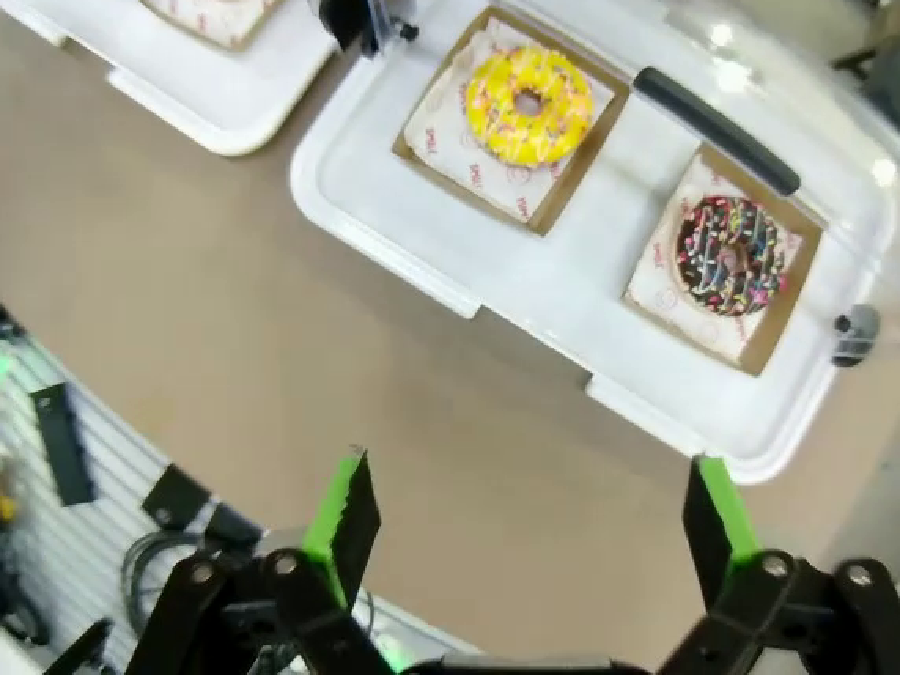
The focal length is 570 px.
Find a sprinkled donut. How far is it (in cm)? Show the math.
Position in the image: (529, 104)
Opposite edges: (468, 116), (591, 95)
Span in the image = √((591 - 468)² + (116 - 95)²) = 125 px
Real span ≈ 9.3 cm
Depth = focal length · real span / span in the image = 570 · 9.3 / 125 = 42.4 cm
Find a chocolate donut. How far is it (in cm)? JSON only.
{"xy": [729, 250], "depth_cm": 41.7}
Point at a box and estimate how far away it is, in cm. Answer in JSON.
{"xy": [743, 343], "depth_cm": 43.8}
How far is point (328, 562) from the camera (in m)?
0.099
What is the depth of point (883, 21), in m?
1.334
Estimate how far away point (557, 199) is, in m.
0.421
